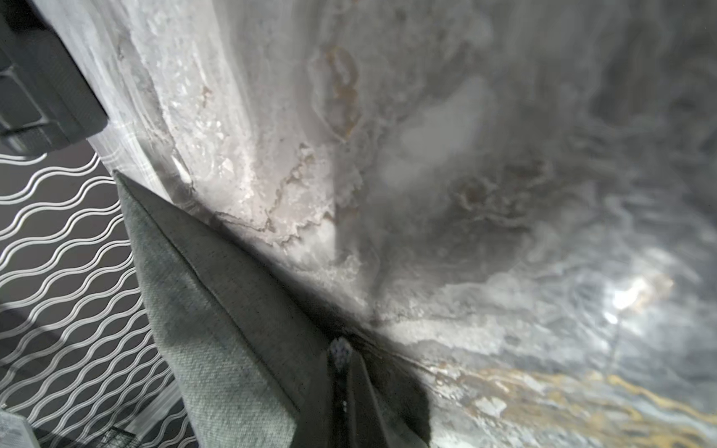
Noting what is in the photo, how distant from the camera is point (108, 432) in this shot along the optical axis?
72.6cm

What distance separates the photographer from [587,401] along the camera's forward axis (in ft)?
0.257

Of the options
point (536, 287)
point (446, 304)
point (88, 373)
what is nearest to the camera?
point (536, 287)

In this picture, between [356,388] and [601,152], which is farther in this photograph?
[356,388]

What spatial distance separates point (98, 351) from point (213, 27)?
804 millimetres

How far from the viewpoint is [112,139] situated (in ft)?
0.890

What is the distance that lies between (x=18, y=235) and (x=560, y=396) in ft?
2.129

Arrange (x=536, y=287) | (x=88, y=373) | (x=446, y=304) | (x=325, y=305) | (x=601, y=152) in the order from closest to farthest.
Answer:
(x=601, y=152), (x=536, y=287), (x=446, y=304), (x=325, y=305), (x=88, y=373)

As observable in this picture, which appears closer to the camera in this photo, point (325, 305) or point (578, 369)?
point (578, 369)

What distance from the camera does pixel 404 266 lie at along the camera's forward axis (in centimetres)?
9.3

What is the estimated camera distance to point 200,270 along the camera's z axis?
15.0 cm

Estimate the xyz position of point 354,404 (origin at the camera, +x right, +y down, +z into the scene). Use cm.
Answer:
(-0.1, 3.9, 6.8)

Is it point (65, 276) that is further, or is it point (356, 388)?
point (65, 276)

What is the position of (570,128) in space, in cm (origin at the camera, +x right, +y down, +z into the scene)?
(3.4, -1.5, 4.7)

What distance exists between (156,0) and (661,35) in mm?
136

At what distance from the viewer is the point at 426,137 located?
0.205ft

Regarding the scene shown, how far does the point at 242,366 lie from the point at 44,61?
24.5 cm

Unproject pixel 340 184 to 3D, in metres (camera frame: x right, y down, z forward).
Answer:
(-0.006, -0.012, 0.089)

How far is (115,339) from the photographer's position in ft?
2.050

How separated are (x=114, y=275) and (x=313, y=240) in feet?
2.104

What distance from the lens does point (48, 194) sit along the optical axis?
0.403 m

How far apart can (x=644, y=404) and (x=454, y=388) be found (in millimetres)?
61

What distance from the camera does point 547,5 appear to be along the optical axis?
0.131 feet
